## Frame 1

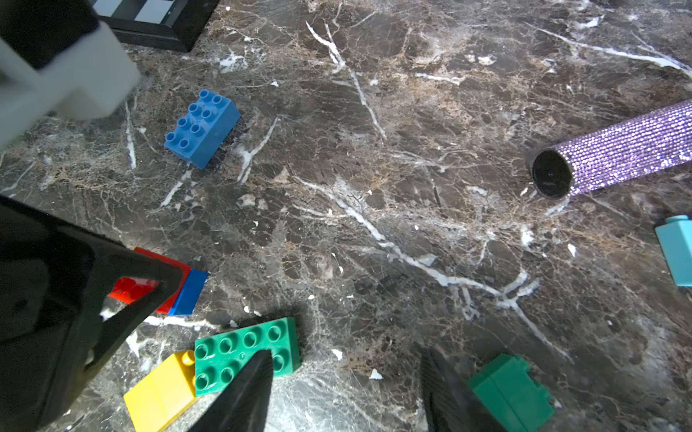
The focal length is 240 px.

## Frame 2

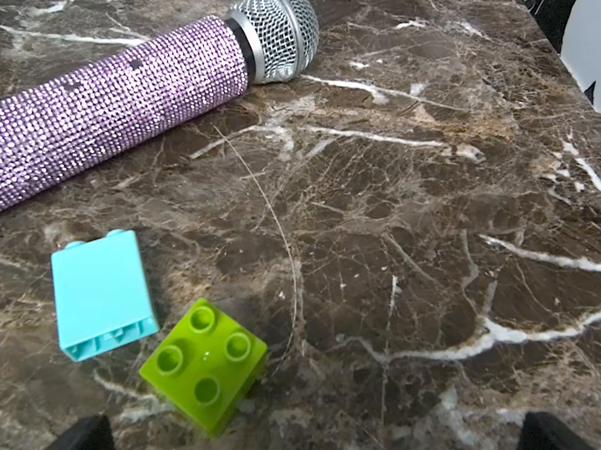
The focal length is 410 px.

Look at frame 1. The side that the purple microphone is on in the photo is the right.
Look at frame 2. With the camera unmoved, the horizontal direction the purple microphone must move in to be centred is right.
